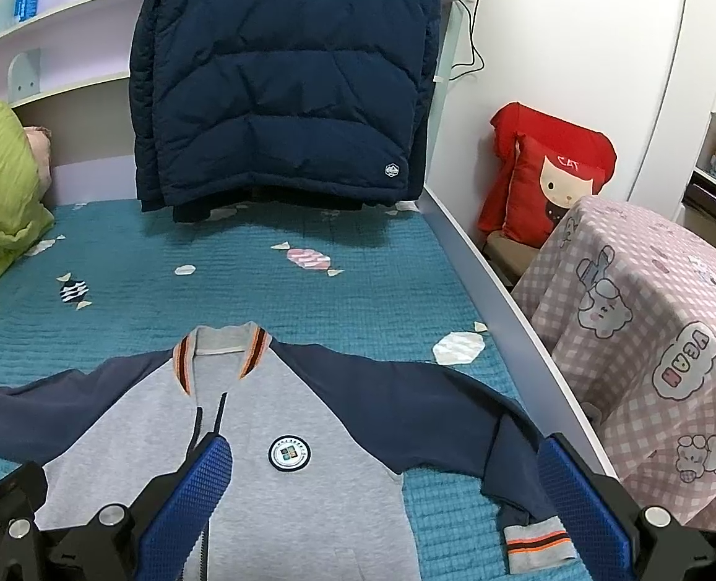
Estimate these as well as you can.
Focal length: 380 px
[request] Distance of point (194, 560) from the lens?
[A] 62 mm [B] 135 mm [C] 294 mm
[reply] [C] 294 mm
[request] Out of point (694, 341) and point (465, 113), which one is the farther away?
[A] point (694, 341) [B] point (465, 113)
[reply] [B] point (465, 113)
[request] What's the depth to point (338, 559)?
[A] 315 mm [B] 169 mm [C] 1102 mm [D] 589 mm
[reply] [A] 315 mm
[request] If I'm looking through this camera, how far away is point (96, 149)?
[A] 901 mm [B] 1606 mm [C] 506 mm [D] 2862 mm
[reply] [A] 901 mm
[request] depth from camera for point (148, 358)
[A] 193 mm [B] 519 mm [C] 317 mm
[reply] [B] 519 mm
